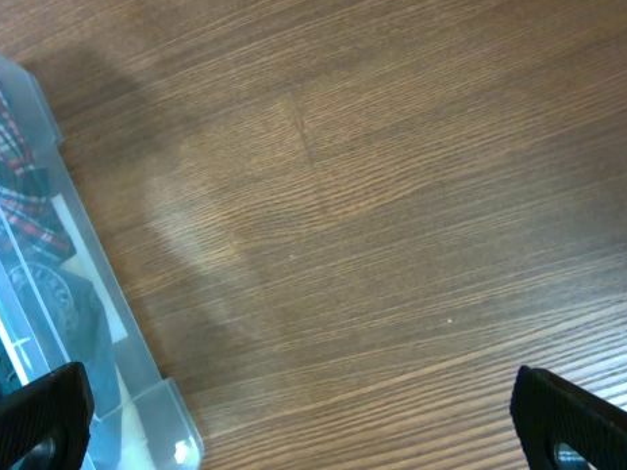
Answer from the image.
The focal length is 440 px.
how far left or right do the fingers have to go to be in line with the blue denim at (68, 295)
I need it in inches. Use signs: + is right.
-5.9
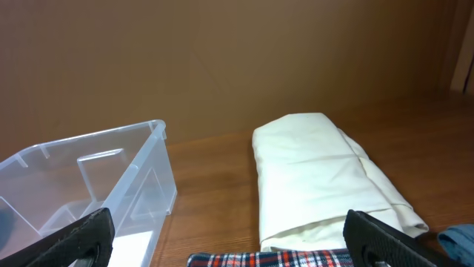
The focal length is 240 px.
how far left or right do the fingers have to go to be in line with the cream cloth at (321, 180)
I need it in inches. Count right as positive.
4.7
